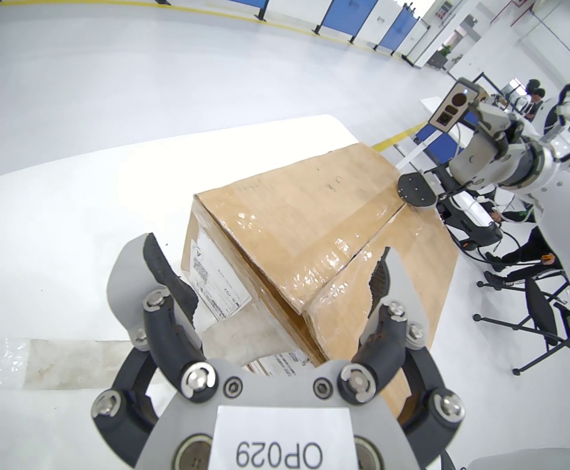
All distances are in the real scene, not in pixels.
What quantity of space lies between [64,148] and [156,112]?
547mm

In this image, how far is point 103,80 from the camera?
3.991 feet

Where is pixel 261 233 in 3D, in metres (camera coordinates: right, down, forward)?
(-0.013, -0.005, 0.172)

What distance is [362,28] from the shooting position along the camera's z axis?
3933mm

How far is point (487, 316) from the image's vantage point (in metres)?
1.87

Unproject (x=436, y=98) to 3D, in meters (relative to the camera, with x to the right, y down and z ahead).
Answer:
(1.500, -1.338, 1.894)

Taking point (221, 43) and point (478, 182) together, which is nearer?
point (478, 182)

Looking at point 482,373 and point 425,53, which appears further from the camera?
point 425,53

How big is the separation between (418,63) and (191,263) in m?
8.78

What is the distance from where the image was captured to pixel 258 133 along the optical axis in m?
0.50

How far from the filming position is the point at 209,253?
19.4cm

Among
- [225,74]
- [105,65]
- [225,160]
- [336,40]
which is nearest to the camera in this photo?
[225,160]

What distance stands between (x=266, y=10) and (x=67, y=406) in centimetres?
407.4

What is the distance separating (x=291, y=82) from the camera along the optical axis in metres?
2.20

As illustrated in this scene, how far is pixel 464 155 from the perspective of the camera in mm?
253

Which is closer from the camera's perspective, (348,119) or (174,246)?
(174,246)

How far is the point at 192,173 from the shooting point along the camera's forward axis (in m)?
0.37

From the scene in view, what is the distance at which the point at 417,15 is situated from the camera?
4.52 metres

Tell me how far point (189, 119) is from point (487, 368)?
293.1 centimetres

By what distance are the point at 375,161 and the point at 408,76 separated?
6.63 meters

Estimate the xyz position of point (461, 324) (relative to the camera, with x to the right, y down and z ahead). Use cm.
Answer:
(151.2, 69.0, 166.0)

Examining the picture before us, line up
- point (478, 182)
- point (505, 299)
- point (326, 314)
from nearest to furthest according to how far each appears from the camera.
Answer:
1. point (326, 314)
2. point (478, 182)
3. point (505, 299)

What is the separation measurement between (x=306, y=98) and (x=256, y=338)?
2.56 m
